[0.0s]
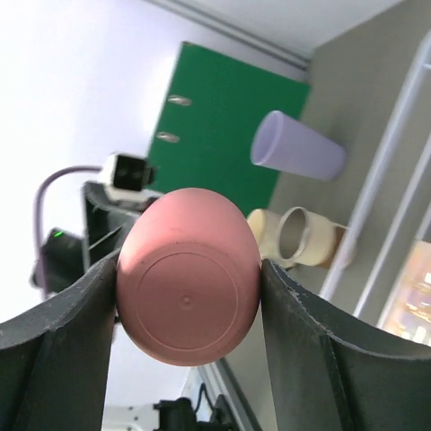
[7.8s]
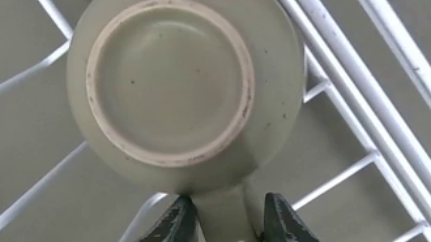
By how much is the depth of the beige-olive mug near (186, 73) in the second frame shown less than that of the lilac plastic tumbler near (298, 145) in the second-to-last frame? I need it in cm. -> 40.4 centimeters
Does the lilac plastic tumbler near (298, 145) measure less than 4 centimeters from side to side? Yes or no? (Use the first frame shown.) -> No
